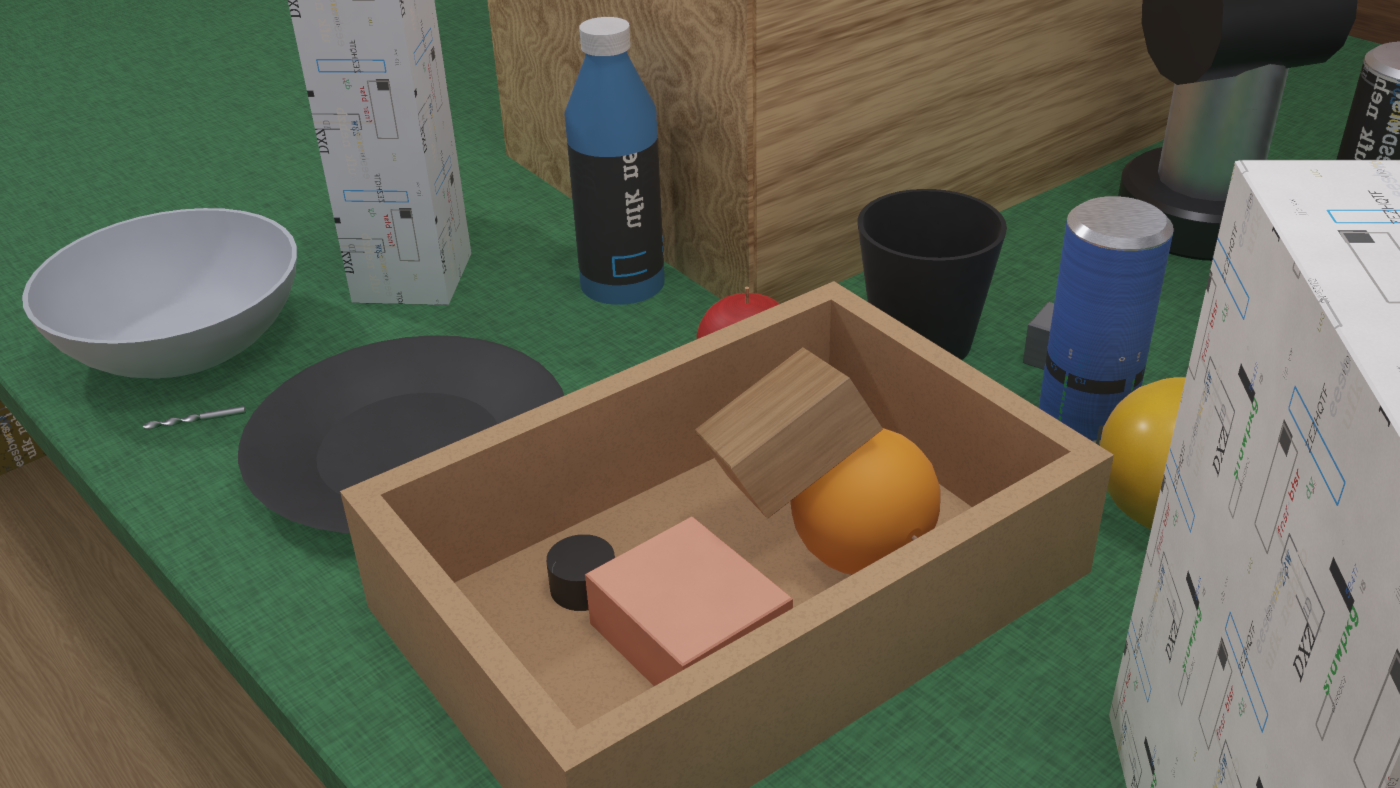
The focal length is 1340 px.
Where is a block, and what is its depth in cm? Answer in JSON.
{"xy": [788, 430], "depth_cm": 61.1}
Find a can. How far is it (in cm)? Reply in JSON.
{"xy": [1103, 309], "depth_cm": 69.3}
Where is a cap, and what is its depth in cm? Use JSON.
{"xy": [574, 568], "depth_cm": 64.8}
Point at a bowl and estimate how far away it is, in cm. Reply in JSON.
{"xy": [164, 291], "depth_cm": 89.2}
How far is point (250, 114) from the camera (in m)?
1.15
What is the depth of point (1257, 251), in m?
0.41
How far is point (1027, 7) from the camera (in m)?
0.89
